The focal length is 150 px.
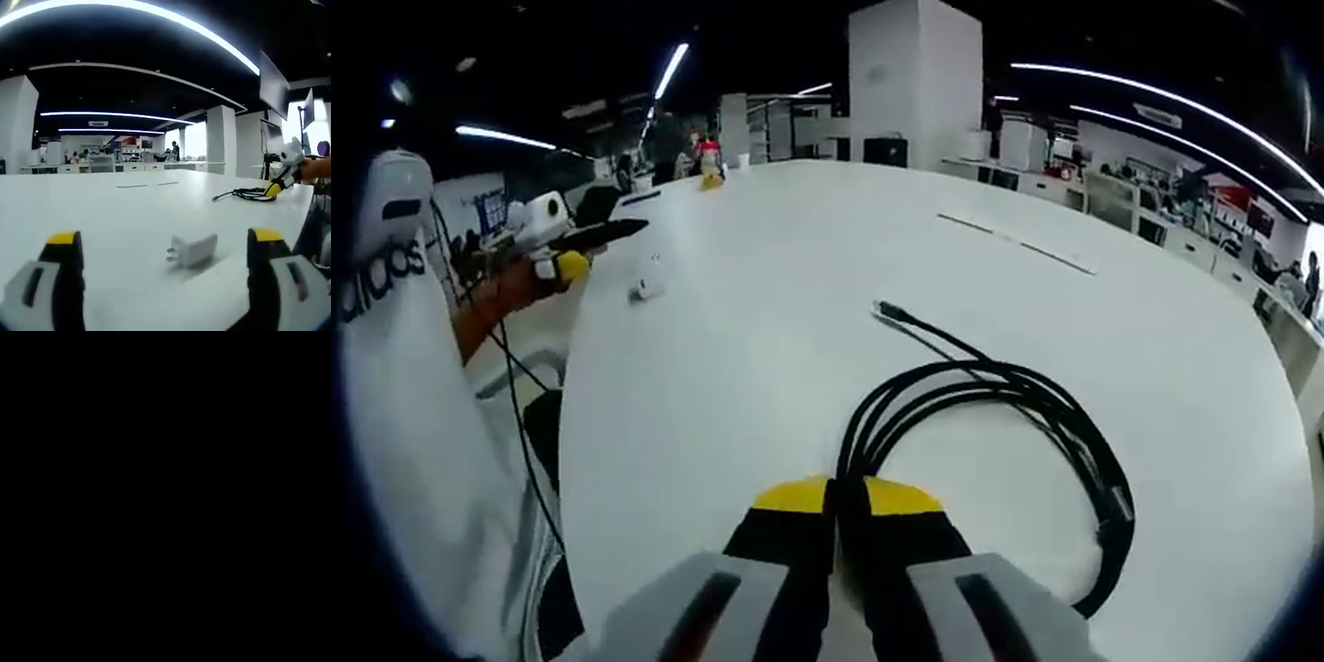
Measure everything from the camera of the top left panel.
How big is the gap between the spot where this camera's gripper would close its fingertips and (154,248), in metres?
0.09

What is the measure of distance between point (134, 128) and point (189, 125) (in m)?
2.36

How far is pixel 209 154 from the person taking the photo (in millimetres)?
4845

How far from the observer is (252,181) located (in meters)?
0.68

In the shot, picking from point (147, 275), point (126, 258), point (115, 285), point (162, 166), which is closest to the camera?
point (115, 285)

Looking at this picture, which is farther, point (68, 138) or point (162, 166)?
point (68, 138)

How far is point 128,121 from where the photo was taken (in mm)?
5742

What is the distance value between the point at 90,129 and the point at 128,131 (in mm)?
1677

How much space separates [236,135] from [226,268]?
582.2cm

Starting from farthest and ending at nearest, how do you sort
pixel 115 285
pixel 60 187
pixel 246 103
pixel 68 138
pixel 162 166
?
1. pixel 68 138
2. pixel 246 103
3. pixel 162 166
4. pixel 60 187
5. pixel 115 285

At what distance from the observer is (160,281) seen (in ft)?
0.37

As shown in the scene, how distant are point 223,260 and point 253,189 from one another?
15.19 inches

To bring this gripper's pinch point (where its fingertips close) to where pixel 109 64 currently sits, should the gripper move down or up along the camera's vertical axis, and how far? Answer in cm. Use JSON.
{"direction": "up", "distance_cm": 200.5}

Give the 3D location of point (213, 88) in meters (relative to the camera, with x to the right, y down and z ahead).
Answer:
(1.332, -2.114, 3.443)

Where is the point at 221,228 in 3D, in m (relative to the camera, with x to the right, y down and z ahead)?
(0.102, 0.114, 0.230)

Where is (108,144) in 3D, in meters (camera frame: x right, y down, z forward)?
(-2.458, -0.909, 5.894)

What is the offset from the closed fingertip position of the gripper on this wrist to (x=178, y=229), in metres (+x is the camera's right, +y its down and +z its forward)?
(0.028, 0.064, 0.112)

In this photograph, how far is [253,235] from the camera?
7.9cm

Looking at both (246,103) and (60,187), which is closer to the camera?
(60,187)

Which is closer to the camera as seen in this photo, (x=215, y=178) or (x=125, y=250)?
(x=125, y=250)

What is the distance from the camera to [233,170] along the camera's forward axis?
14.747 feet

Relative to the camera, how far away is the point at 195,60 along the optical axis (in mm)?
2345

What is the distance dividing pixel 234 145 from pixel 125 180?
15.001ft

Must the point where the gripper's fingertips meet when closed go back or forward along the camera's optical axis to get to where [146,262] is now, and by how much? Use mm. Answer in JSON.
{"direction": "forward", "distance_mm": 23}

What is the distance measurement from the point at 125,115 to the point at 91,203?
17.366ft

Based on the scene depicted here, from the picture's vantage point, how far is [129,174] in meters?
1.06

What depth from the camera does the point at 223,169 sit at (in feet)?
14.07
